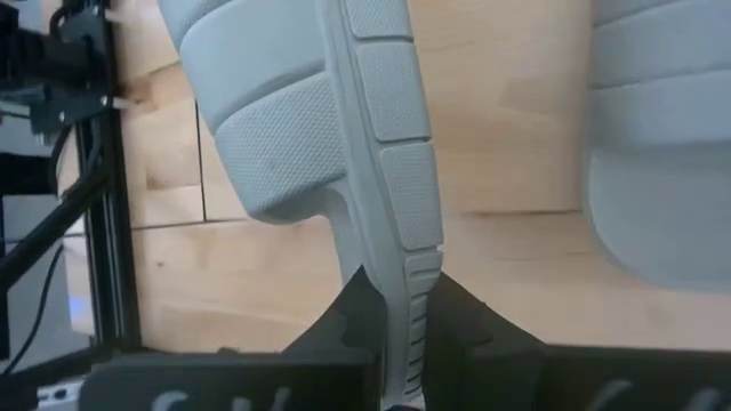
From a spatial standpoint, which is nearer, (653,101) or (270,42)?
(270,42)

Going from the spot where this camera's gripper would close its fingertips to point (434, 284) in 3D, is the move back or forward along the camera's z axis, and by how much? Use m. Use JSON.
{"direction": "back", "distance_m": 0.023}

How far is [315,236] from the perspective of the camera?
0.33 m

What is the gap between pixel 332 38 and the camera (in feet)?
0.26

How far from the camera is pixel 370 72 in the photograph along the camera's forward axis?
3.19 inches

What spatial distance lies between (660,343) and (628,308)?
0.079ft

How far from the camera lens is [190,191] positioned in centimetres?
41.0

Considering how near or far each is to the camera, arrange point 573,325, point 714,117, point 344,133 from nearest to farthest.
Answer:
point 344,133 → point 714,117 → point 573,325

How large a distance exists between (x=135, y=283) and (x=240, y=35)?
0.49m

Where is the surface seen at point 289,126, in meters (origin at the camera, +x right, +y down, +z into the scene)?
(-0.016, -0.019, 0.084)

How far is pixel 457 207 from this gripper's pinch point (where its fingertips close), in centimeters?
12.4

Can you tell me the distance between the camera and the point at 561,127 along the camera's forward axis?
0.629 feet

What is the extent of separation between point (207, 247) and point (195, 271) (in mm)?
36

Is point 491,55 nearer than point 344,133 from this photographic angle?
No

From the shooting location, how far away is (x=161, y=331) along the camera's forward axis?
454 mm

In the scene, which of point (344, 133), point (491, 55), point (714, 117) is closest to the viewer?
point (344, 133)

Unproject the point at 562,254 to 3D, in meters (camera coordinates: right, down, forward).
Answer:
(0.129, 0.029, 0.237)

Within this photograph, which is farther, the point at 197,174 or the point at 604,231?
the point at 197,174

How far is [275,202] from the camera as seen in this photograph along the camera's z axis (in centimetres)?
8.8

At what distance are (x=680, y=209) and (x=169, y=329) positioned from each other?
0.49 m

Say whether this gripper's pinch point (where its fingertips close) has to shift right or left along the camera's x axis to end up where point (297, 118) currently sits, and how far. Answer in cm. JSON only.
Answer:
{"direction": "left", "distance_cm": 2.5}

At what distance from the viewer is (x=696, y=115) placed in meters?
0.13

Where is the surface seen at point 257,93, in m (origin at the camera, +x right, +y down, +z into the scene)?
(-0.024, -0.026, 0.084)

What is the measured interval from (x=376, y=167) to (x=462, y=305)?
0.03 metres

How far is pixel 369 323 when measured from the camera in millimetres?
68

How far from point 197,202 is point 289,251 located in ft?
0.45

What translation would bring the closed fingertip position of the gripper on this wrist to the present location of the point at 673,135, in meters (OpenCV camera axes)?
(0.106, -0.046, 0.029)
